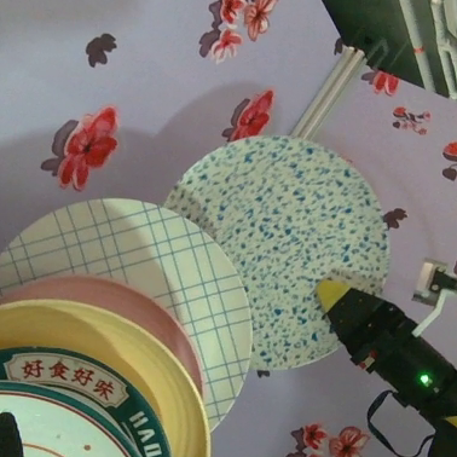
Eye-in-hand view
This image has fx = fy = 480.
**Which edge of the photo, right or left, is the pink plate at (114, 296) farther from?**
right

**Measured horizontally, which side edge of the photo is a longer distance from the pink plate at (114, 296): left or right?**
right

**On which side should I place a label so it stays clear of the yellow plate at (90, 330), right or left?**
right

